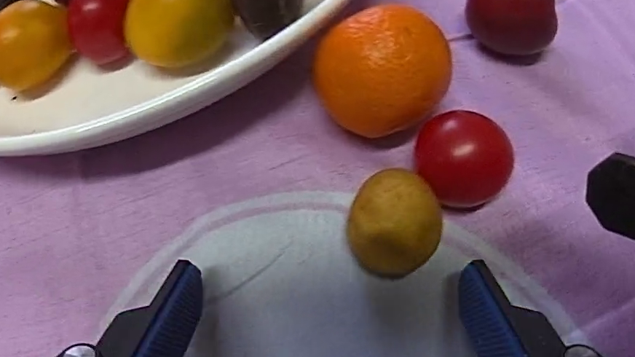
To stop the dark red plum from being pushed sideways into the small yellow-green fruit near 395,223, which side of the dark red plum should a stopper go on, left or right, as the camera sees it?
left
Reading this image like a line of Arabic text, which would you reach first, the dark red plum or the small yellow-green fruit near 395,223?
the dark red plum
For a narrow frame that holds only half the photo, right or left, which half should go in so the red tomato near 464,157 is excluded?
left
